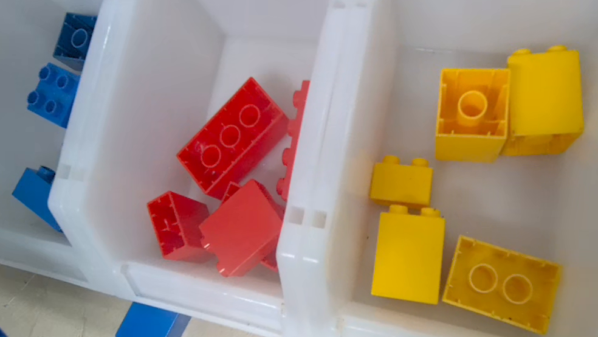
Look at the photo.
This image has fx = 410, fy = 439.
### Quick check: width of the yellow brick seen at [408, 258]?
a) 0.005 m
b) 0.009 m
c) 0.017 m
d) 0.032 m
d)

